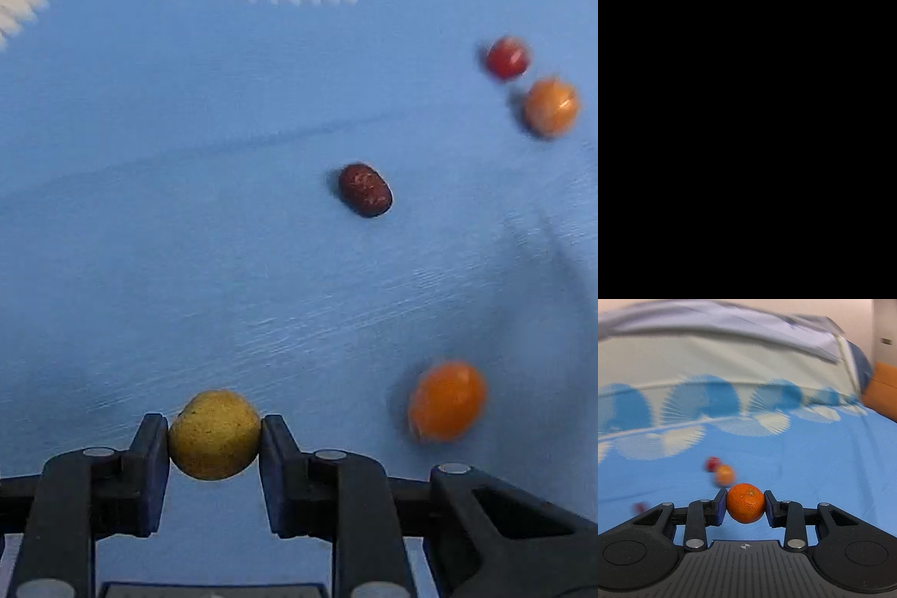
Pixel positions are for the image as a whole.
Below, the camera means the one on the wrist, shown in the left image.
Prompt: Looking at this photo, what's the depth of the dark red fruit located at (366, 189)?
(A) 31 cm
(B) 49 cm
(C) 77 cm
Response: (A) 31 cm

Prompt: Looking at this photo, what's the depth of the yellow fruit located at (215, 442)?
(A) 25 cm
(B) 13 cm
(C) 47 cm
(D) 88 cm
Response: (B) 13 cm

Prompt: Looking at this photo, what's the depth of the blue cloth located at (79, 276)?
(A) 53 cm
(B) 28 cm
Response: (B) 28 cm

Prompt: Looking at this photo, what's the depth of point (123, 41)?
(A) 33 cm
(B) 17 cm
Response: (A) 33 cm

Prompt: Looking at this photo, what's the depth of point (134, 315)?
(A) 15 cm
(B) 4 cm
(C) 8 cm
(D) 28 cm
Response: (D) 28 cm

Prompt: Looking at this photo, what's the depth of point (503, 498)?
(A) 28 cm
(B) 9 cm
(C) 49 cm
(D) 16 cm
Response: (B) 9 cm

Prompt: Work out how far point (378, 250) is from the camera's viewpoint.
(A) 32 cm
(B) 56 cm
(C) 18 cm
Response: (A) 32 cm

